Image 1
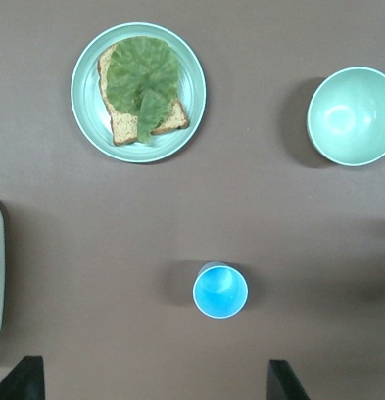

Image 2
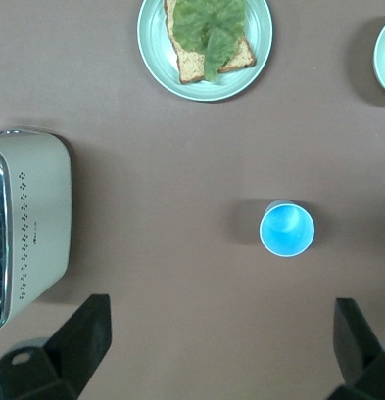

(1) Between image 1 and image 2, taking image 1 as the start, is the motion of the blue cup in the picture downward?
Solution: No
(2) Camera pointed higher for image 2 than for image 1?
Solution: No
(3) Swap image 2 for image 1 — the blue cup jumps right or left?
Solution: Left
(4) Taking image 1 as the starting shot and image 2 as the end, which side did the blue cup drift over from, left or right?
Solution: Left
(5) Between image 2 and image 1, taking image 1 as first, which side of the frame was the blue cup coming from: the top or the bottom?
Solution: The bottom
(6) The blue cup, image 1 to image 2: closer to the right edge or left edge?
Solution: Right edge
